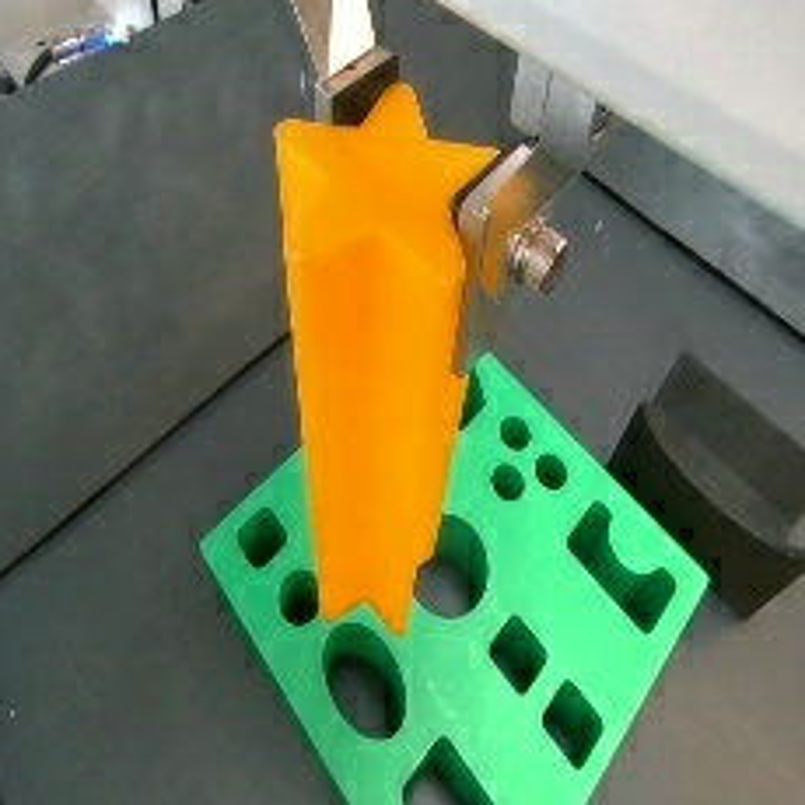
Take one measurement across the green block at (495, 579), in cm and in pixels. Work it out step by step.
Real span ≈ 22.8 cm
Opposite edges: (317, 750), (603, 477)
Apparent span = sqrt((603 - 317)^2 + (750 - 477)^2) = 395 px
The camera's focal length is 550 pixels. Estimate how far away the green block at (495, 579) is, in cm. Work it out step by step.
Distance from the camera = focal length * real span / apparent span = 550 * 22.8 / 395 = 31.7 cm
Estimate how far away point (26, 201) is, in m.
0.370
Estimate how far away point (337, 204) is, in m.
0.123
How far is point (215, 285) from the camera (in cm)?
45.3
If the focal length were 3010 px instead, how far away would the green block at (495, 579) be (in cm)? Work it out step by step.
Distance from the camera = focal length * real span / apparent span = 3010 * 22.8 / 395 = 173.7 cm
